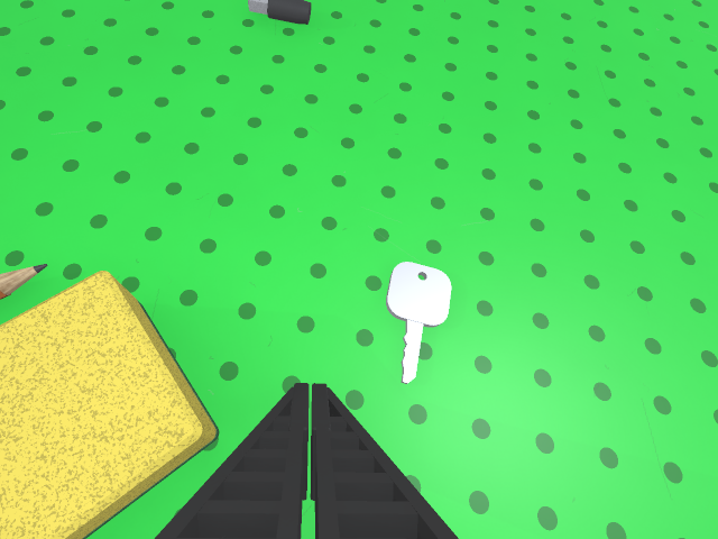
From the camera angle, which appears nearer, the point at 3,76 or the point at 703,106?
the point at 3,76

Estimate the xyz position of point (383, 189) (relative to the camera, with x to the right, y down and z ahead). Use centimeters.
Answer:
(1.1, -3.9, 19.2)

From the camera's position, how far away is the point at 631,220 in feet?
0.69

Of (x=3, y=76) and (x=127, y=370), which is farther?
(x=3, y=76)

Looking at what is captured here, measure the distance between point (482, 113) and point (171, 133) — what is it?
0.551 ft

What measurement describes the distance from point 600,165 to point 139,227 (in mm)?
236

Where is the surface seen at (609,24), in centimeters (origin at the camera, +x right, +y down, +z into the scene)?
(16.6, -16.5, 28.0)

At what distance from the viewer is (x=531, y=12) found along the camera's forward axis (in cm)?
27.2

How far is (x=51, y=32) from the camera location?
198 millimetres

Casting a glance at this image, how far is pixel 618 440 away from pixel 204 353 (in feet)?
0.54

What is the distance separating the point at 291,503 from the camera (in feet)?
0.23

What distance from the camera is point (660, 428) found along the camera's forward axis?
0.547 feet

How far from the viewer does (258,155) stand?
18.8 centimetres

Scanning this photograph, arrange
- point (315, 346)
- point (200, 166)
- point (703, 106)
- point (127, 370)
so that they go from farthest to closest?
1. point (703, 106)
2. point (200, 166)
3. point (315, 346)
4. point (127, 370)

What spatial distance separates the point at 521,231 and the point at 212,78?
0.588ft

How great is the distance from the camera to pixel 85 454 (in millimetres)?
97

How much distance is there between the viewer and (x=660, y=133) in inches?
9.49

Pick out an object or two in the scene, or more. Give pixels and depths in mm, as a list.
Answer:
- key (416, 307): 166 mm
- plug (283, 9): 222 mm
- sponge (26, 427): 97 mm
